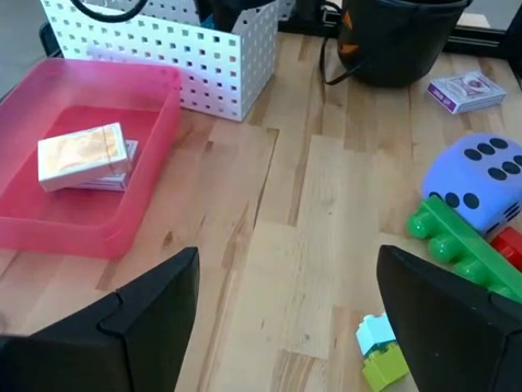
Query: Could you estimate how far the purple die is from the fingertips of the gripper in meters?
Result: 0.296 m
